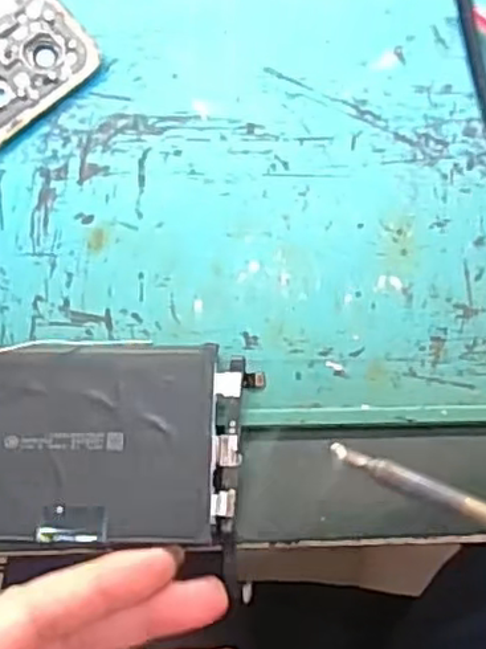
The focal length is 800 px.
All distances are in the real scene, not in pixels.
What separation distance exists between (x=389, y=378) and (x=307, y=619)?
35.3cm

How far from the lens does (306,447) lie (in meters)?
0.256

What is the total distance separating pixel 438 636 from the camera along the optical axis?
0.523 meters

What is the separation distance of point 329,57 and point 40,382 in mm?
153

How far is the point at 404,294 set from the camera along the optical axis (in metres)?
0.265

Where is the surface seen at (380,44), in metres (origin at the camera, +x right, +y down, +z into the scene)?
(0.050, -0.100, 0.293)

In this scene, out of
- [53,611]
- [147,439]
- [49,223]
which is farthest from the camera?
[49,223]

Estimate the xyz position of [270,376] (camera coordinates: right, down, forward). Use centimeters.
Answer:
(0.9, 1.8, 26.2)

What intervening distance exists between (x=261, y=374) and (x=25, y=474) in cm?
8.2

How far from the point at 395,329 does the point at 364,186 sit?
0.052m

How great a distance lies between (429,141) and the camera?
0.279 meters

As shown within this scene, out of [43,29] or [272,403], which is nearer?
[272,403]

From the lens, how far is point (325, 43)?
0.970 ft

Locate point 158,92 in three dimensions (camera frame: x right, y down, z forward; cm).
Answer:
(-3.0, -8.2, 29.7)

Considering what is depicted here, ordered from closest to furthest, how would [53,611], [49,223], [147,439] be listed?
[53,611] < [147,439] < [49,223]

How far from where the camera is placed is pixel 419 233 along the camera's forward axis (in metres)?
0.271

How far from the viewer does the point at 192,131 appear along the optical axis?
29.1cm

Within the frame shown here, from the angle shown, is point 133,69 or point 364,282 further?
point 133,69

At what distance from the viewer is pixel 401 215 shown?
0.896ft

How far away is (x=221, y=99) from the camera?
0.964 ft

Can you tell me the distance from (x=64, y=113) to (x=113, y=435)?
120 mm

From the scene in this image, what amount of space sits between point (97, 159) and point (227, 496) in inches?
5.05

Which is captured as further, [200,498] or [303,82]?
[303,82]
